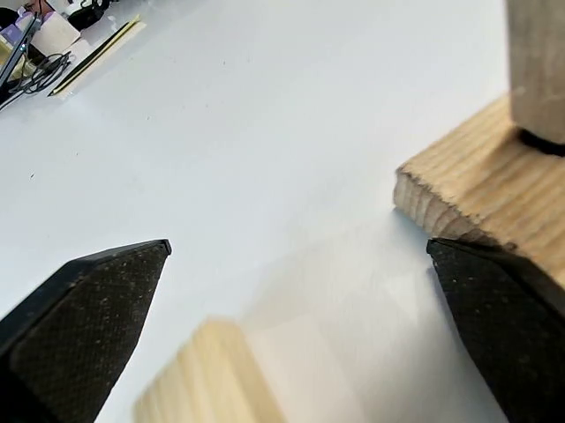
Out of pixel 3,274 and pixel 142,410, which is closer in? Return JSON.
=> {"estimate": "pixel 142,410"}
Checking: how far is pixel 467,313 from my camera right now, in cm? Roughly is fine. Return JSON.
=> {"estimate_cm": 7}
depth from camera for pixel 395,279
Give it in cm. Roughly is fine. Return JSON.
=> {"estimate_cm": 10}
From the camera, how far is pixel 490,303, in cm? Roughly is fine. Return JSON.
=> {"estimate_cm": 7}
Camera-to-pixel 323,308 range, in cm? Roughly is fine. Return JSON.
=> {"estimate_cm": 11}
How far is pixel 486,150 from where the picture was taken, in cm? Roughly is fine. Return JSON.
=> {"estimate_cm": 9}
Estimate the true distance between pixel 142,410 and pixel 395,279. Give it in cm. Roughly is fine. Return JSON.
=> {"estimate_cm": 10}
